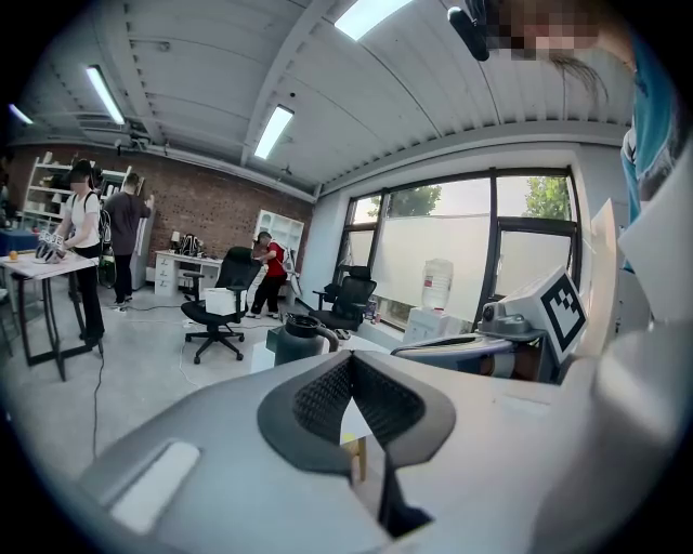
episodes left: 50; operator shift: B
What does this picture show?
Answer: It shows a wide fisheye view from a gripper in a workshop-like office, with people, desks, office chairs and large windows in view.
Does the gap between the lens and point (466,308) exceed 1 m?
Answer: yes
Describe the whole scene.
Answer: A gripper with dark textured fingers fills the foreground, with a dark pitcher just beyond it. Behind are office chairs, a water dispenser by large windows, and several people near desks and shelves along a brick wall. Long ceiling lights hang overhead, and part of another person is visible at the upper right.
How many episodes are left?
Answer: 50 episodes
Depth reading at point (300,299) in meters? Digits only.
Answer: 3.85
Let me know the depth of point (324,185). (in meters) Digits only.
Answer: 3.49
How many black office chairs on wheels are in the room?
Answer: There are two black office chairs.
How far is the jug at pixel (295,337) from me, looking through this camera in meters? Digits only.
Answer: 0.40
